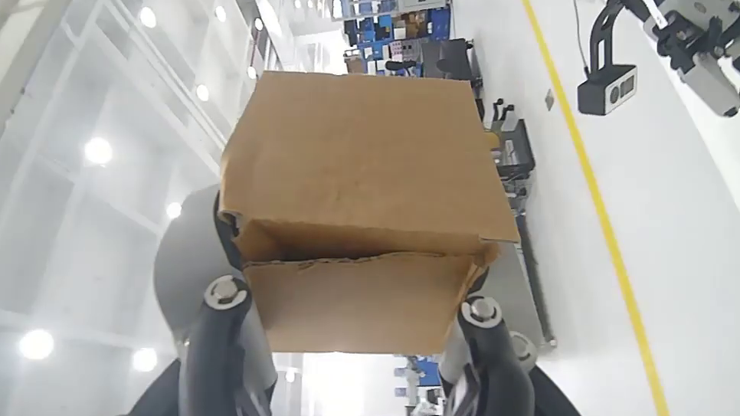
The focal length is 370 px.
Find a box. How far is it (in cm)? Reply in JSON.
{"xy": [365, 198], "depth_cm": 10.0}
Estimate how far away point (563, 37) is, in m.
2.30
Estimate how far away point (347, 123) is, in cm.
12.2
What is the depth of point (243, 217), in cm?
9.6
